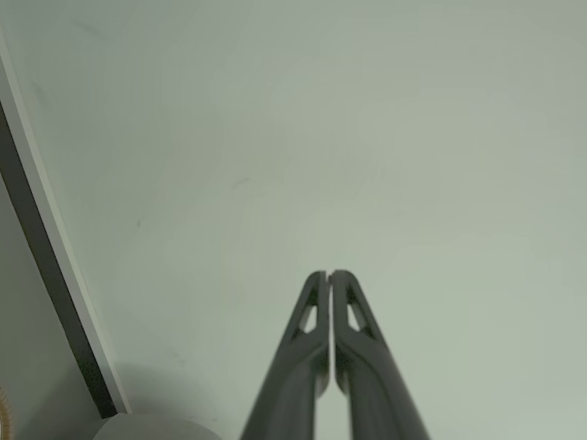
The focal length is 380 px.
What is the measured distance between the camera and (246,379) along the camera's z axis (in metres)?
0.780

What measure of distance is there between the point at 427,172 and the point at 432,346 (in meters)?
0.345

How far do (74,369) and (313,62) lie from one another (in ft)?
2.228

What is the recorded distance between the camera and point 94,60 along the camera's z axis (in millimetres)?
481

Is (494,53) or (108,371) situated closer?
(494,53)

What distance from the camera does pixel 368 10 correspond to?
0.416 metres

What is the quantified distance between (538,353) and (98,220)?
77.3 centimetres

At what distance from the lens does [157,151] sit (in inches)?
21.10

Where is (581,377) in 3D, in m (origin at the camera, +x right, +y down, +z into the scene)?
(0.523, 0.287, 0.639)

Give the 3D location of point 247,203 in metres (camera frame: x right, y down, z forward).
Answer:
(-0.067, -0.024, 0.563)

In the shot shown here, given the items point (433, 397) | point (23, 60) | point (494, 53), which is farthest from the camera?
point (433, 397)

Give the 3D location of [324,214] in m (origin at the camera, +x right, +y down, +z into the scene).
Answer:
(0.046, -0.007, 0.558)

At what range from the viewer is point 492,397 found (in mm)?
709

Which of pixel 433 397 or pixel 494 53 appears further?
pixel 433 397

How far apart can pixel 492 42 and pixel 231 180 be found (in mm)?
368

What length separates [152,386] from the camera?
825mm

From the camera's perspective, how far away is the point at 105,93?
50.1 centimetres

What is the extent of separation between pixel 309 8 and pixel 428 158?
234 mm

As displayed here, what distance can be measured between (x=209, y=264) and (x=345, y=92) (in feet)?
1.140

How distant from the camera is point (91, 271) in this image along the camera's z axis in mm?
666

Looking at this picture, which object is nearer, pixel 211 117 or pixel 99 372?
pixel 211 117

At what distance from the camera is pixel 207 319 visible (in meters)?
0.702

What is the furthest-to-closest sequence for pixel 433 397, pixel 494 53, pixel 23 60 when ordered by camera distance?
1. pixel 433 397
2. pixel 23 60
3. pixel 494 53
